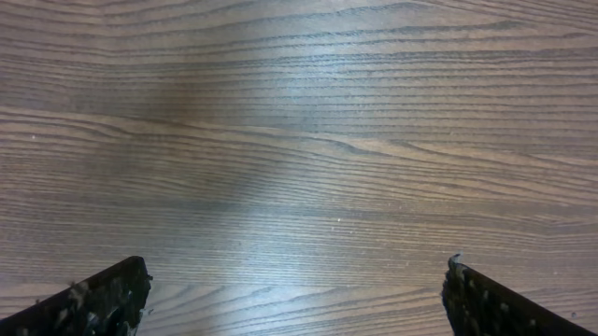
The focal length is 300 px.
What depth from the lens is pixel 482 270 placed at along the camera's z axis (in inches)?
13.69

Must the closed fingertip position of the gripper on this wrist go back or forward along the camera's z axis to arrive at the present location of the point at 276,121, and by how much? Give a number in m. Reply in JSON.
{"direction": "forward", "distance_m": 0.173}

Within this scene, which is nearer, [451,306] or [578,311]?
[451,306]

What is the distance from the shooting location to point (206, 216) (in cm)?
28.4

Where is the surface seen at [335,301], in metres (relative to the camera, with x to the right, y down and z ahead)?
(0.039, 0.146, 0.331)

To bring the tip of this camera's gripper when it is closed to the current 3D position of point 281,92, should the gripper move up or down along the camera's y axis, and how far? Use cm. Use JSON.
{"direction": "up", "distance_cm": 9.9}

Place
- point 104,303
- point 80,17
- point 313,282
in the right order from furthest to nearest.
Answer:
point 313,282 → point 80,17 → point 104,303

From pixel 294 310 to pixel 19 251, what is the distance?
0.866 ft

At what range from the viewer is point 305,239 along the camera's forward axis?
305 mm

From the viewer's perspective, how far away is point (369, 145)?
0.287 metres

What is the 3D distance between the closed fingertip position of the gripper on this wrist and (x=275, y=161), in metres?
0.189

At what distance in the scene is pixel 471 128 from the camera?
0.297m

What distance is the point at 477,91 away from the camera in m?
0.287

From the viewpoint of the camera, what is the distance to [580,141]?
0.318 m

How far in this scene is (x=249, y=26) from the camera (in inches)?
9.65

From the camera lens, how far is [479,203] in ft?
1.057

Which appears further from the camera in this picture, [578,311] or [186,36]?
[578,311]

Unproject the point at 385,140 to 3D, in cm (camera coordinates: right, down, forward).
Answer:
(8.1, -2.7, 28.8)

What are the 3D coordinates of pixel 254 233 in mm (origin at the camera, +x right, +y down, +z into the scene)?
(-44, 64, 296)

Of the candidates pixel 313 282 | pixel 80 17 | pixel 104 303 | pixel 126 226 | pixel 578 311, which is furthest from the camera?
pixel 578 311

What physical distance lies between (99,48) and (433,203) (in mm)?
331

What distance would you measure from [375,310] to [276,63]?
0.284m

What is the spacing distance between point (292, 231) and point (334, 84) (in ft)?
0.478

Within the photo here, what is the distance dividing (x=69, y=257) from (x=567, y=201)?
51.8 centimetres

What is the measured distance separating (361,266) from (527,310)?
0.885 ft

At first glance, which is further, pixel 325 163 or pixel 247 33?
pixel 325 163

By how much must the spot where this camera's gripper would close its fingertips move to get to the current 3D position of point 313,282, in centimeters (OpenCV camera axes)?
(1.5, 8.7, 22.5)
